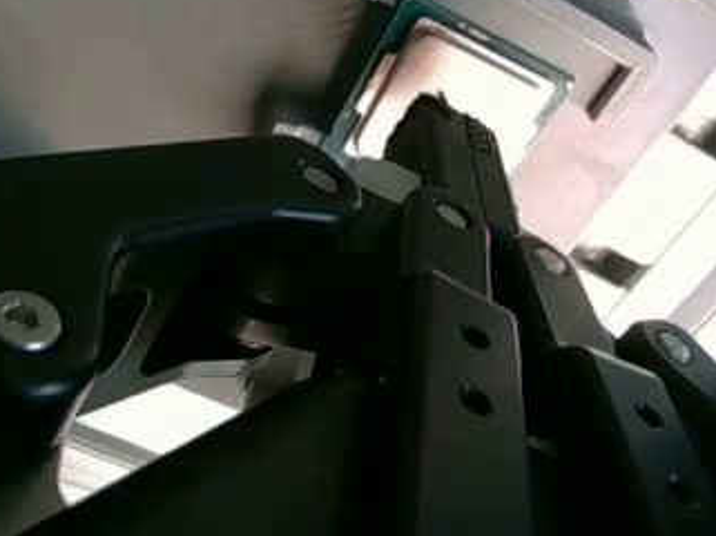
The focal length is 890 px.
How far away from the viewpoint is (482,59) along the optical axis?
0.164 metres

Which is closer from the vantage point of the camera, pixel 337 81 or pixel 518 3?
pixel 518 3

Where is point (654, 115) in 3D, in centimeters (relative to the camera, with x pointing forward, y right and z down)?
(18.4, 6.3, -3.3)

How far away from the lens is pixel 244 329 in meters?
0.110

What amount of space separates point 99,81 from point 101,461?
0.400ft

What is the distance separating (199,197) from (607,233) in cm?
13.3

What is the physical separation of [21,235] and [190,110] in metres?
0.107

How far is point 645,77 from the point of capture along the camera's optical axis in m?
0.165

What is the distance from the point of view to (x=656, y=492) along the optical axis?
8.2cm

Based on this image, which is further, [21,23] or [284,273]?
[21,23]

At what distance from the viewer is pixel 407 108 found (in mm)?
163

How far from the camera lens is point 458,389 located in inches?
3.36

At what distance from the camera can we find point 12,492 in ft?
0.241

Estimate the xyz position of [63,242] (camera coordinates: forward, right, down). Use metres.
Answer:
(0.085, -0.028, -0.003)

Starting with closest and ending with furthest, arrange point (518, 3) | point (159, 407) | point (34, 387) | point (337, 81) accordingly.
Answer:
point (34, 387), point (518, 3), point (337, 81), point (159, 407)

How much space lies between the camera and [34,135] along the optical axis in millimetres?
191

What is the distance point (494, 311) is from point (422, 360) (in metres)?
0.018

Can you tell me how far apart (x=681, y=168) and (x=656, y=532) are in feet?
0.454

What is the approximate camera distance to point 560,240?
203 mm

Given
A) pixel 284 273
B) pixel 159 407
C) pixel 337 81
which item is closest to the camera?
pixel 284 273

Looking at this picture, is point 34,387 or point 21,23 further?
point 21,23

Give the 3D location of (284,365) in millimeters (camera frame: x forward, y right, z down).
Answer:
(119, -10, 13)

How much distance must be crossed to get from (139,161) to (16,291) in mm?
29
